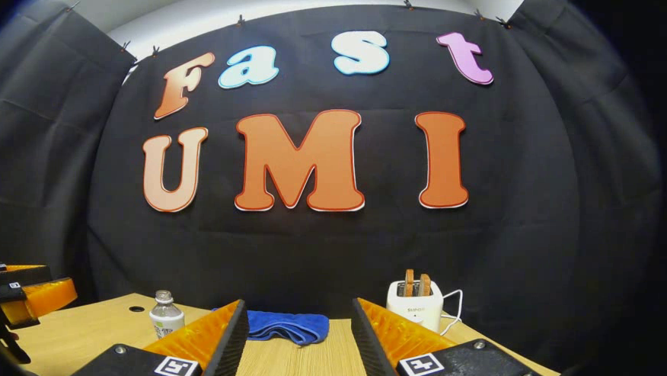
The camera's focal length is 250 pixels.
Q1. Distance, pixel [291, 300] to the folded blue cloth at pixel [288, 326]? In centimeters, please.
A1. It's about 13 centimetres.

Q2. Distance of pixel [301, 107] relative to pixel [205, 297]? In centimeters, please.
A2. Around 76 centimetres.

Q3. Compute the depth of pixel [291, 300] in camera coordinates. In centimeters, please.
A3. Roughly 64 centimetres from the viewpoint.

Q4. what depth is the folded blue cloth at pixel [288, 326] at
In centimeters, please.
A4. Somewhere near 51 centimetres.

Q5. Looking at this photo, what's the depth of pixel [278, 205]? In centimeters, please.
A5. Close to 67 centimetres.

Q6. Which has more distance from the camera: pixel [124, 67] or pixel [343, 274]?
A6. That would be pixel [124, 67].

